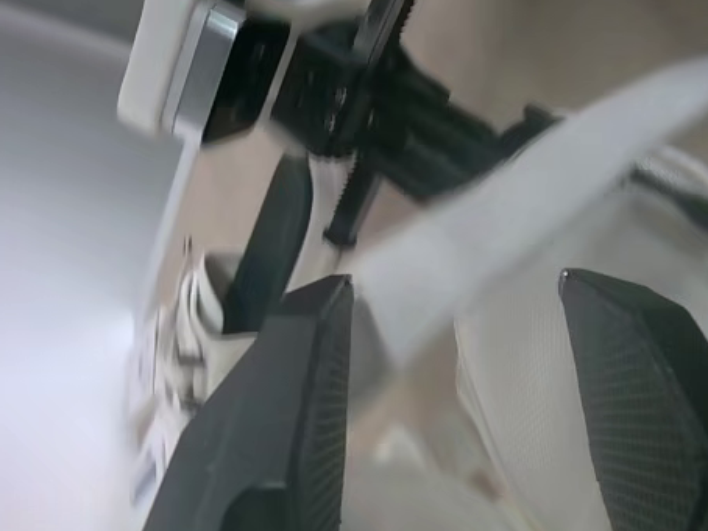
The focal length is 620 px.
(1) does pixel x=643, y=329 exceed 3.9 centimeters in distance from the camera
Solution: Yes
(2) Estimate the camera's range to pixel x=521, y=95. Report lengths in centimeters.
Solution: Roughly 25.2 centimeters.
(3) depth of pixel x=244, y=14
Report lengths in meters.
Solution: About 0.169 meters from the camera.
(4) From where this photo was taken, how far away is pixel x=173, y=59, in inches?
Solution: Maybe 6.6 inches.
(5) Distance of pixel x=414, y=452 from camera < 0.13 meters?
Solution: No
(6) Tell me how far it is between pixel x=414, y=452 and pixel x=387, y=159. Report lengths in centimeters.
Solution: About 13.7 centimeters apart.
